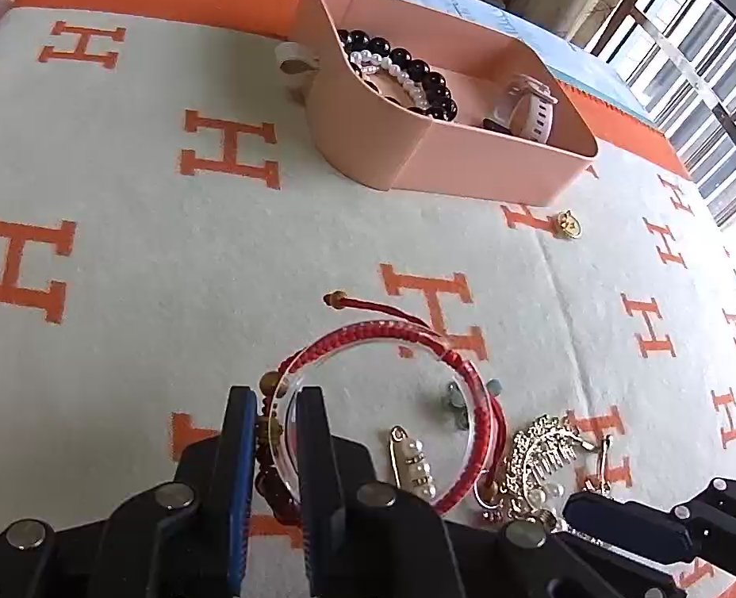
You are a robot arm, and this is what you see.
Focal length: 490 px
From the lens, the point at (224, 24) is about 26.6 centimeters away.
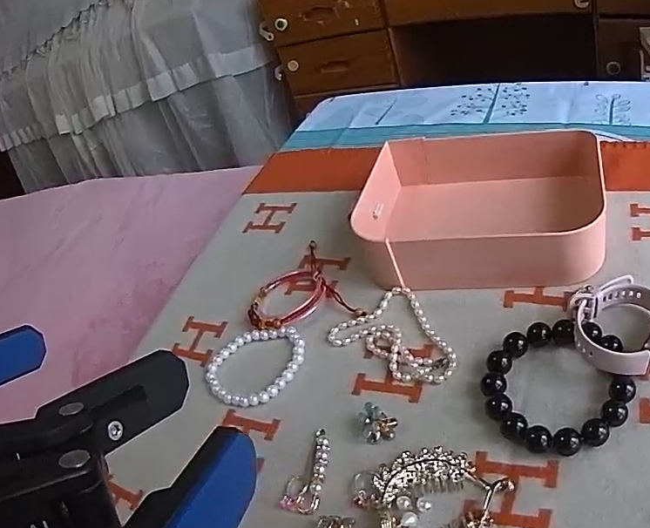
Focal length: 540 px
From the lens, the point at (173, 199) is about 93.5 centimeters away.
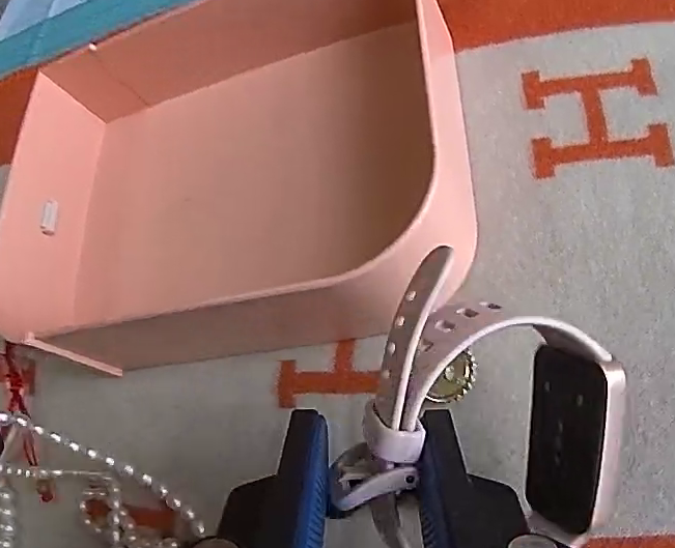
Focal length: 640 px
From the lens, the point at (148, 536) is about 20.8 centimeters away.
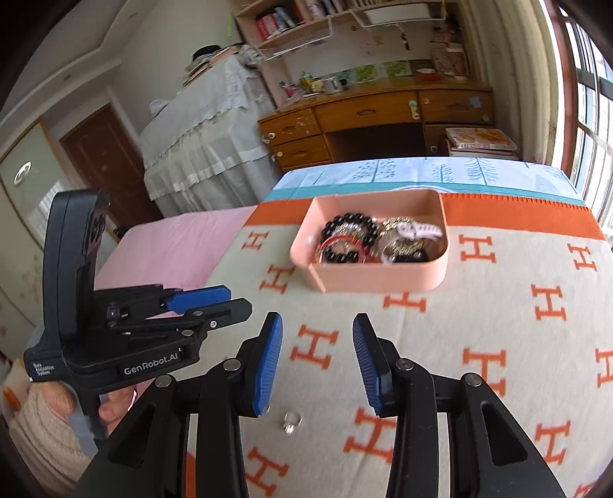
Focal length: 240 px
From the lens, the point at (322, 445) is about 16.3 centimeters away.
